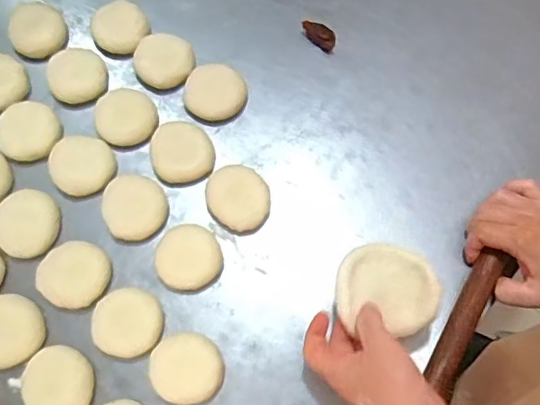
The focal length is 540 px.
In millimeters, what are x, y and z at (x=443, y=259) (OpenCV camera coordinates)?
(181, 59, 567)

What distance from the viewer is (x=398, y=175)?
1.942ft

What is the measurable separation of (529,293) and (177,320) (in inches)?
13.55

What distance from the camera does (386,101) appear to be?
62.5 centimetres

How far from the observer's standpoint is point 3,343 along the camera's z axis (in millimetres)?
523

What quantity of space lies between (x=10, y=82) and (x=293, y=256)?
376mm

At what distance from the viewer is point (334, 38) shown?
64.2cm

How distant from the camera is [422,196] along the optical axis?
1.923ft

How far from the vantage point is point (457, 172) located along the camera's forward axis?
1.956 feet

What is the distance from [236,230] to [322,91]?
193 millimetres

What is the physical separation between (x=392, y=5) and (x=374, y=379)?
0.46 m

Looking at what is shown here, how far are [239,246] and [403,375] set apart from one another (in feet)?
0.73

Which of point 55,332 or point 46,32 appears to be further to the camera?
point 46,32

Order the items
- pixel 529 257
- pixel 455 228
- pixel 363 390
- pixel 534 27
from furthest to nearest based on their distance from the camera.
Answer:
pixel 534 27, pixel 455 228, pixel 529 257, pixel 363 390

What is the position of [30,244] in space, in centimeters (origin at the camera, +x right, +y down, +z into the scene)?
(-25.0, 4.4, 56.5)

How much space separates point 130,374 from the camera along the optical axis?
538 mm

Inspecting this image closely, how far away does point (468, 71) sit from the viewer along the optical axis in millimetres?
638

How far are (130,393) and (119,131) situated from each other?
27.5 cm

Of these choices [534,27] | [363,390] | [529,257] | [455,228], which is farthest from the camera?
[534,27]

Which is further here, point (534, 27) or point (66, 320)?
point (534, 27)

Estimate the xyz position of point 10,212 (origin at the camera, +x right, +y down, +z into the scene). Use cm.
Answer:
(-27.3, 1.1, 56.9)

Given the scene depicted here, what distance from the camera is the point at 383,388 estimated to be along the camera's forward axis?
41.2 cm

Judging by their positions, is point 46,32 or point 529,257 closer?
point 529,257
